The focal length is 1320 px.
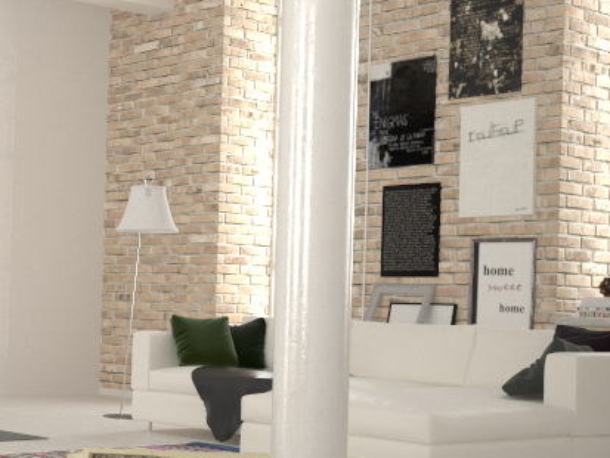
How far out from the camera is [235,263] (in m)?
11.5

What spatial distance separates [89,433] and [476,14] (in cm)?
401

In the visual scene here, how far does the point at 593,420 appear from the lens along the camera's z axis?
21.8 feet

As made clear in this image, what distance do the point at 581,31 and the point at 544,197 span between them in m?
1.14

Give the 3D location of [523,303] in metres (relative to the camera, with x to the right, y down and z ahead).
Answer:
(1.44, 0.51, 9.27)

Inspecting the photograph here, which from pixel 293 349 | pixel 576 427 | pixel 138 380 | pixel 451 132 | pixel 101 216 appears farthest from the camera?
pixel 101 216

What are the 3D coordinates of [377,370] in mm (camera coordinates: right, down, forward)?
(432, 869, 8287)

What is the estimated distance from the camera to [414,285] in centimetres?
988

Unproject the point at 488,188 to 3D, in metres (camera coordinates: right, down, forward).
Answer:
(1.23, -0.27, 9.50)

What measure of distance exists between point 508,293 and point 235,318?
9.44 feet

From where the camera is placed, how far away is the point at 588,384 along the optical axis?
6632 mm

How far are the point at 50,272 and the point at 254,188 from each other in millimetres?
2023

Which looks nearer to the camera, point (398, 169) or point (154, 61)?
point (398, 169)

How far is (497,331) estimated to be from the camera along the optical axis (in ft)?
25.8

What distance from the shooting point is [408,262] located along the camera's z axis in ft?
32.6

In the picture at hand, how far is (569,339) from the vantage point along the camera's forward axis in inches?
291

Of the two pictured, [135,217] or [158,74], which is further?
[158,74]

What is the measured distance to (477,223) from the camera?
958 cm

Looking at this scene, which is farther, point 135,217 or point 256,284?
point 256,284

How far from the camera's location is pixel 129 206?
30.4 ft

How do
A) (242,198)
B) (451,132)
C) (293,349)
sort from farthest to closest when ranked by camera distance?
(242,198) > (451,132) > (293,349)

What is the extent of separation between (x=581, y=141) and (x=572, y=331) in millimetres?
2278

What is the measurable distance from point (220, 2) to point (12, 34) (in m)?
1.89
